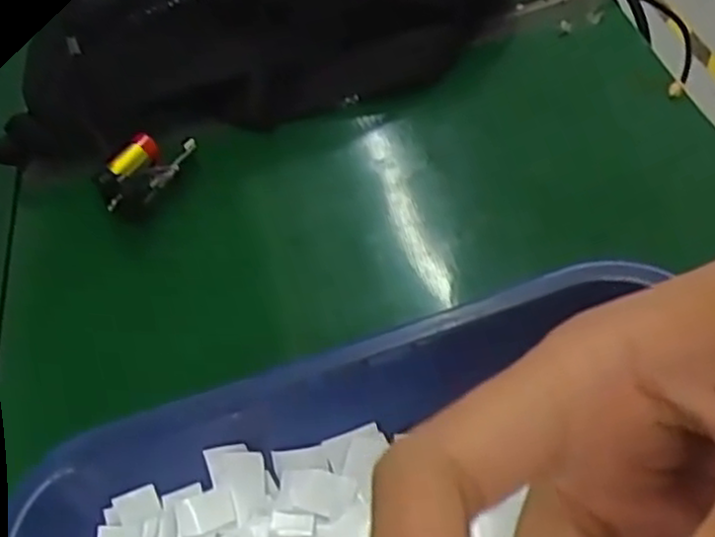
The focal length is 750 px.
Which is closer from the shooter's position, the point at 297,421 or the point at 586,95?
the point at 297,421

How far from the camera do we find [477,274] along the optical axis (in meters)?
0.331

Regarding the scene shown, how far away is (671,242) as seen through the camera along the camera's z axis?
1.057 ft

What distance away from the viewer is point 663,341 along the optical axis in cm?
13.5

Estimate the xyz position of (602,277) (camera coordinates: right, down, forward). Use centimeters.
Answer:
(8.5, 0.3, 25.9)

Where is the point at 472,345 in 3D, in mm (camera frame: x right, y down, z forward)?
(40, 27, 263)

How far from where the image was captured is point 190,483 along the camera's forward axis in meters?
0.267

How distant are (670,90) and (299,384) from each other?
0.741ft

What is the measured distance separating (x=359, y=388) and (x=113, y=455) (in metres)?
0.090

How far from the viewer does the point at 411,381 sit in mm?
264

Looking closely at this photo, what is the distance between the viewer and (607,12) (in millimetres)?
402

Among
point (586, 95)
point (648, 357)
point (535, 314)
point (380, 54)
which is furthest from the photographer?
point (380, 54)

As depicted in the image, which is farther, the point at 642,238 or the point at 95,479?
the point at 642,238

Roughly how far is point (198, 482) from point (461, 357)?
103mm

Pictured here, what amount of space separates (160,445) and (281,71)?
0.219m

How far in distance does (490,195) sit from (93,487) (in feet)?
0.675

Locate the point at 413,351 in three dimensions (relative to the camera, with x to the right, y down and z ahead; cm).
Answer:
(1.9, 2.9, 26.2)

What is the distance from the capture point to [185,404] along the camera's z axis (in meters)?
0.263

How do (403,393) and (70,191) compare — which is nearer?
(403,393)

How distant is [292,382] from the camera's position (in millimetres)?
261

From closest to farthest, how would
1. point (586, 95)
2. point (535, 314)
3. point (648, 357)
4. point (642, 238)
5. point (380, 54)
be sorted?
point (648, 357), point (535, 314), point (642, 238), point (586, 95), point (380, 54)

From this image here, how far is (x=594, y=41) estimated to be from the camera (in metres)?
0.389

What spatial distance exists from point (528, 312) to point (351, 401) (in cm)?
6.9
